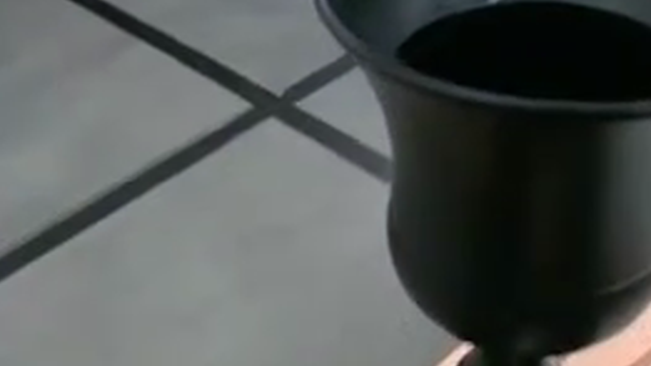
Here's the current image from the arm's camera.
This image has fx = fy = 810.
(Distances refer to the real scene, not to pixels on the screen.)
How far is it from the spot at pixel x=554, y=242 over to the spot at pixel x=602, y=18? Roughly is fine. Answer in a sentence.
My estimate is 0.03 m.
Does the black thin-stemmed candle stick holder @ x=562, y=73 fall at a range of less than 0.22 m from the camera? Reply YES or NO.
YES.
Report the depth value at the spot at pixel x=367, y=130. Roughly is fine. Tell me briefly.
About 2.09 m.
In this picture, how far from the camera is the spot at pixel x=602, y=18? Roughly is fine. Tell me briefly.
Roughly 0.09 m from the viewpoint.
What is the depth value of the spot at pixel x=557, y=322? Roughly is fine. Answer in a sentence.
I'd estimate 0.08 m.
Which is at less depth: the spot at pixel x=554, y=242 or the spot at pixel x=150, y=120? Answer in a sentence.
Pretty sure it's the spot at pixel x=554, y=242.
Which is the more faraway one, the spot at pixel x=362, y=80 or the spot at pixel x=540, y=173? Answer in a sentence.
The spot at pixel x=362, y=80 is further.
